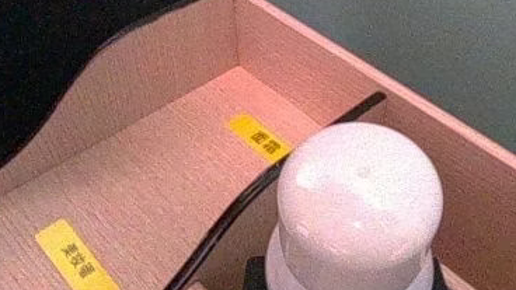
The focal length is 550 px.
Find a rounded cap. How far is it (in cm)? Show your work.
Pixel: (358, 195)
Edge pixels: (279, 214), (440, 214)
Apparent size = 440 - 279 = 161 px
Actual size ≈ 3.3 cm
Distance from the camera = focal length · actual size / apparent size = 550 · 3.3 / 161 = 11.3 cm
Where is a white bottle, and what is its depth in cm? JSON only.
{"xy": [349, 257], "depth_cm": 10.6}
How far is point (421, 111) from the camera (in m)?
0.232
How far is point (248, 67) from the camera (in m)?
0.322
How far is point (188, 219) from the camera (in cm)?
25.1
